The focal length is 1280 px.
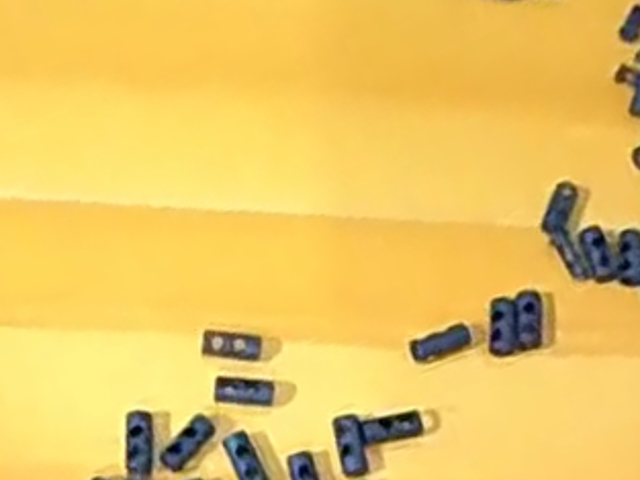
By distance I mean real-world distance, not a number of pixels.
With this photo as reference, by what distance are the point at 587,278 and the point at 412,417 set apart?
0.262 feet

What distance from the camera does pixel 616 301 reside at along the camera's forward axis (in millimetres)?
419

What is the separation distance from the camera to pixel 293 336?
1.309 feet

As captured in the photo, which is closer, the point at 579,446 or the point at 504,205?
the point at 579,446

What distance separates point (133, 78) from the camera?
1.440 feet

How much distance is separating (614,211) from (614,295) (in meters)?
0.03

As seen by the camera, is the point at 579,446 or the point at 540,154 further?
the point at 540,154

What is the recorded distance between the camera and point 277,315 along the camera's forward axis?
0.40 meters

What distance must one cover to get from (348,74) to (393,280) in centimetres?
8.2

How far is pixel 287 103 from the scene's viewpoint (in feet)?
1.45

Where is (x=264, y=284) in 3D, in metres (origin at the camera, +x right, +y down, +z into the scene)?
(-0.018, 0.014, 0.405)

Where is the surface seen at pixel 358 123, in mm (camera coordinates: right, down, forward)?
(13, -39, 440)

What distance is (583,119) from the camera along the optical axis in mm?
456

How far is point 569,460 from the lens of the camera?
0.39 m

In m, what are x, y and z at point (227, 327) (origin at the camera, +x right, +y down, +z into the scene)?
(-0.029, 0.027, 0.395)

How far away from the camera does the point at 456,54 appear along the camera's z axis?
463 millimetres

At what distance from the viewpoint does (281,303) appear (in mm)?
403

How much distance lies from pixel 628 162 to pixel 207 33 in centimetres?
15.1

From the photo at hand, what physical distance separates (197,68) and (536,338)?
0.480 feet

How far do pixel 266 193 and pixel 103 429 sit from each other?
0.10 metres
